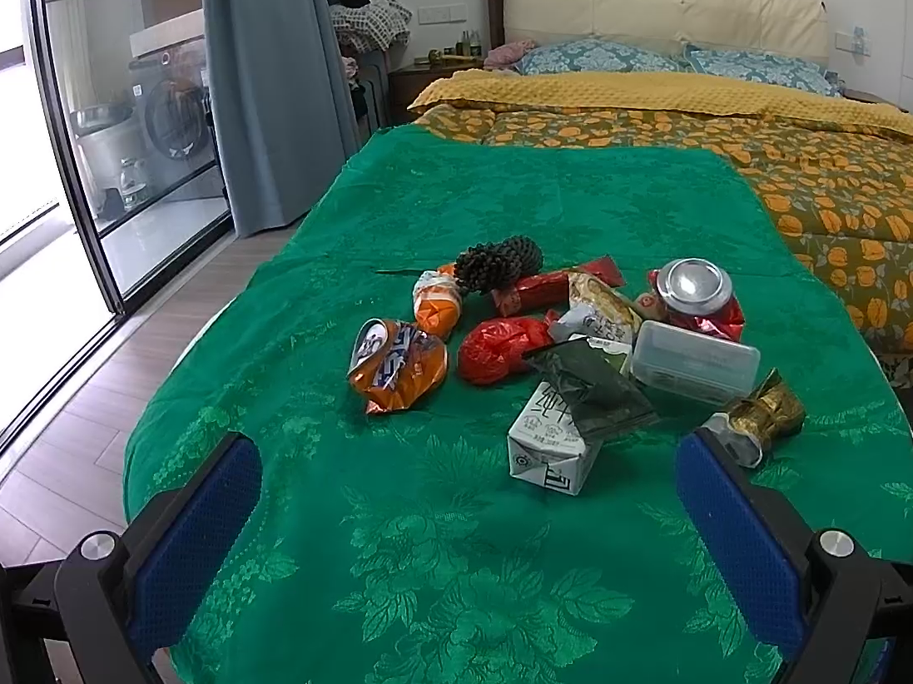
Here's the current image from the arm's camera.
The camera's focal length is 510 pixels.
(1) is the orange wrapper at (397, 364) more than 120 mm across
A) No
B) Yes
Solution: A)
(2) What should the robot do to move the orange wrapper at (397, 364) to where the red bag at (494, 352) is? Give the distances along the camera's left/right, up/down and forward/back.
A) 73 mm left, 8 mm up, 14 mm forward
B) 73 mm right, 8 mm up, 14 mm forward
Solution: B)
